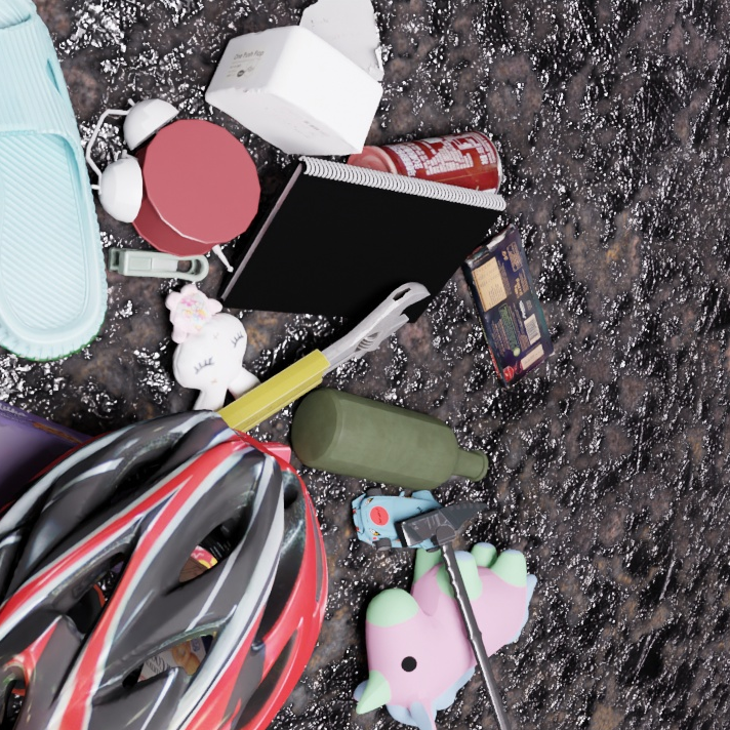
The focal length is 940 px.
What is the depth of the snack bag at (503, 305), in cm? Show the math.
Endpoints: (488, 241), (528, 371)
Physical span ≈ 13.6 cm
Apparent span = √((528 − 488)² + (371 − 241)²) = 136 px
Distance = focal length × physical span / apparent span = 940 × 13.6 / 136 = 94.0 cm
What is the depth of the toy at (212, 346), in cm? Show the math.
Endpoints: (191, 283), (221, 407)
Physical span ≈ 10.1 cm
Apparent span = √((221 − 191)² + (407 − 283)²) = 128 px
Distance = focal length × physical span / apparent span = 940 × 10.1 / 128 = 74.2 cm
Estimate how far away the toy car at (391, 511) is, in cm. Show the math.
Endpoints: (351, 505), (441, 505)
Physical span ≈ 8.5 cm
Apparent span = 441 − 351 = 90 px
Distance = focal length × physical span / apparent span = 940 × 8.5 / 90 = 88.8 cm
